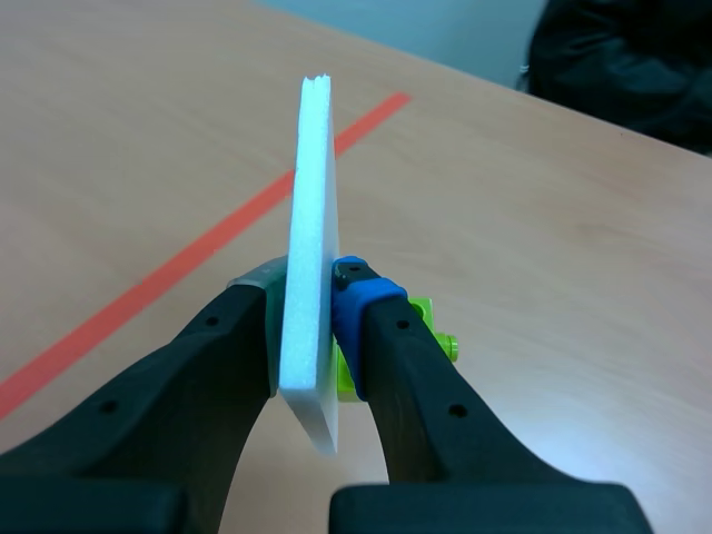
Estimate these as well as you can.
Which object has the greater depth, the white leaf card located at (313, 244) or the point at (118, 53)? point at (118, 53)
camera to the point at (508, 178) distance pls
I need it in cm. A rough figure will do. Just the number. 40
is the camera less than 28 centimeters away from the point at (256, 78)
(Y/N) N
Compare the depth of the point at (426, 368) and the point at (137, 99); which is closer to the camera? point at (426, 368)
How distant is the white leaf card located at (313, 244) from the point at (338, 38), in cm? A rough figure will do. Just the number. 56
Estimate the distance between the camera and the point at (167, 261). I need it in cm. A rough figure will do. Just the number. 31
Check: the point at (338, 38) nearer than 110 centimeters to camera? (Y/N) Y
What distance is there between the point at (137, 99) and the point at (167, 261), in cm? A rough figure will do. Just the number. 24
